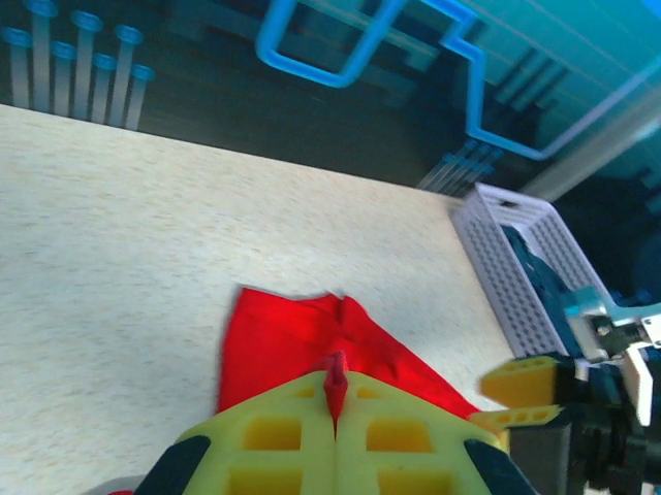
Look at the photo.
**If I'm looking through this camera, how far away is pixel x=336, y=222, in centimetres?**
about 59.7 cm

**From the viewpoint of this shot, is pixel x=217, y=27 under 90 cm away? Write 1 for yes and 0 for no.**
1

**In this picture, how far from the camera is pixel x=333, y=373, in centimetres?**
about 8.4 cm

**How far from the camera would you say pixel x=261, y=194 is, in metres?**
about 0.553 m

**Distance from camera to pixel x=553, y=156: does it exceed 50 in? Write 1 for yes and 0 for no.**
0

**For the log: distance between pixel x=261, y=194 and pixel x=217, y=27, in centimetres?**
about 20.9 cm

